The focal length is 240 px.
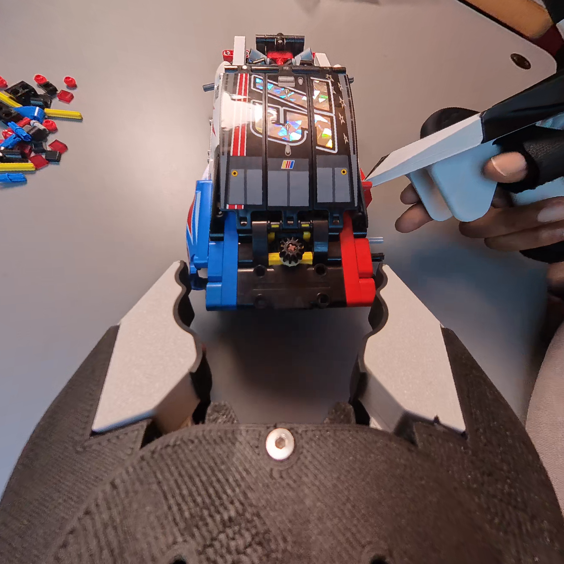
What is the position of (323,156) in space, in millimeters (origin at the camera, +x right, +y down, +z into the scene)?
(22, -66, 124)

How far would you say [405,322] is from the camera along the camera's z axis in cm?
8.7

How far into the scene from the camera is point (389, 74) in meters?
0.29

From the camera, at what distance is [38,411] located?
0.422ft

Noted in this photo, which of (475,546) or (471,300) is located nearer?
(475,546)

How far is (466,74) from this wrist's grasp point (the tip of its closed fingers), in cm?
41.0

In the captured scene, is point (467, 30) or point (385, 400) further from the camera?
point (467, 30)

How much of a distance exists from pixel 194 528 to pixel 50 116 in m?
0.28

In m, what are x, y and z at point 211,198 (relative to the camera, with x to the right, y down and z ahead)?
(-0.041, -0.048, 0.137)

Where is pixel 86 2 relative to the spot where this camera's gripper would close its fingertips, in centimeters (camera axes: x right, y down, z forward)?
(-19.0, -25.6, 7.7)

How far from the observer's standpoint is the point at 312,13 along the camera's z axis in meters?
0.30

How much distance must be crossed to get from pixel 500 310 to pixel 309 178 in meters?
0.22

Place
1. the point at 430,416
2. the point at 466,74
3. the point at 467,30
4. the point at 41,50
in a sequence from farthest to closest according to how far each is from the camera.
1. the point at 467,30
2. the point at 466,74
3. the point at 41,50
4. the point at 430,416

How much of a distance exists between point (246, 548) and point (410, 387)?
0.169 ft

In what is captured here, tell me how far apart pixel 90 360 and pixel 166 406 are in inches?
1.24

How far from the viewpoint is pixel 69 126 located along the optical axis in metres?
0.18

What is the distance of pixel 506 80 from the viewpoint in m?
0.34

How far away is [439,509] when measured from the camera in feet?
0.14

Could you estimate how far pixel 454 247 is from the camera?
22.4cm

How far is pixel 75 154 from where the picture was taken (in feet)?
0.59

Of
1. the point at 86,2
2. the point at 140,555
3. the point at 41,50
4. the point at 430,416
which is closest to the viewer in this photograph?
the point at 140,555

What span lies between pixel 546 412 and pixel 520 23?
592mm

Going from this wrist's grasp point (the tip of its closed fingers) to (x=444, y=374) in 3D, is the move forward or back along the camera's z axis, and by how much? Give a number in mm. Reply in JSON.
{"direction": "back", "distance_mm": 84}

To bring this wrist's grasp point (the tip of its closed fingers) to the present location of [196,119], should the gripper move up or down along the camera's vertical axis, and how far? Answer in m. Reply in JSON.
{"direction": "up", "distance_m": 0.131}

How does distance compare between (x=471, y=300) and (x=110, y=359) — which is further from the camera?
(x=471, y=300)

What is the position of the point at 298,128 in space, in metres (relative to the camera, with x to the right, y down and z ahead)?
(0.009, -0.081, 0.126)

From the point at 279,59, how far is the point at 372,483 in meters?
0.27
